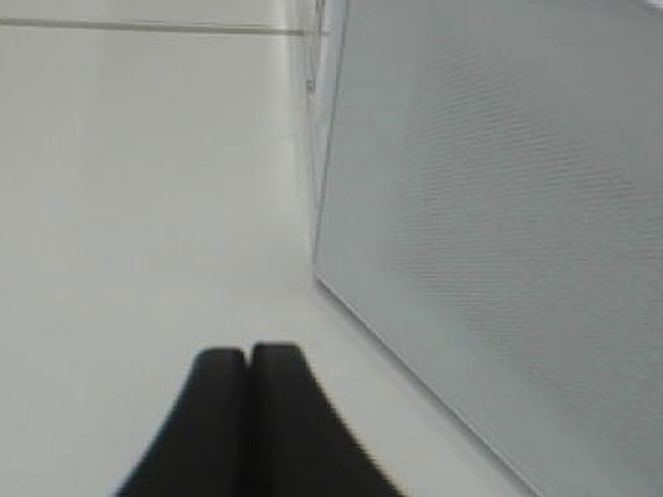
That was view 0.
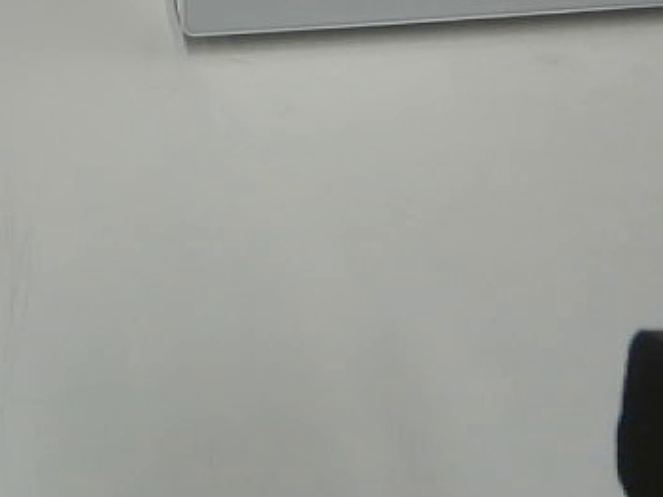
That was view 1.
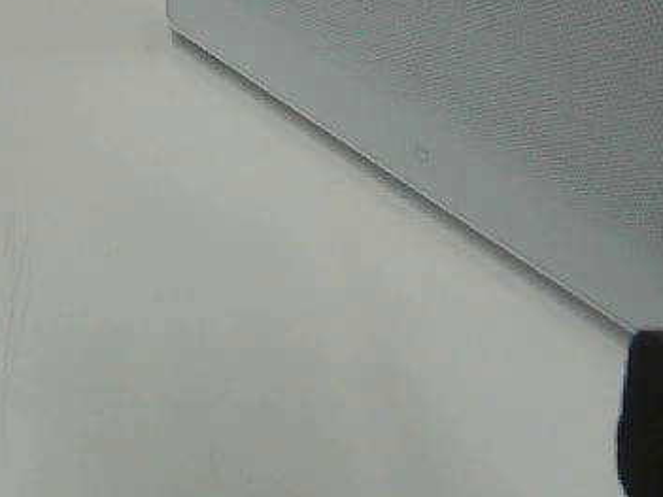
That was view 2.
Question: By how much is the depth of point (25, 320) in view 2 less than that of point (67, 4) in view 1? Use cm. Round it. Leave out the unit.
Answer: 13

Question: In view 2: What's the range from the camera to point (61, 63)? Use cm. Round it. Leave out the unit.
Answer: 50

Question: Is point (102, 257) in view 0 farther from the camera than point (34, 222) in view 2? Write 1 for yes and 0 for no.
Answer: 1

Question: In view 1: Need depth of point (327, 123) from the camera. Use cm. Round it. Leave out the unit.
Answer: 50

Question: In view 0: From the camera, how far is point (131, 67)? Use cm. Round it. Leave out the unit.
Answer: 64

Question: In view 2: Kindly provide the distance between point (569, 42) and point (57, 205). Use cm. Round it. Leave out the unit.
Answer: 25

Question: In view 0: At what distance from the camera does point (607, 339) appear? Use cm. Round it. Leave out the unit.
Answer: 36

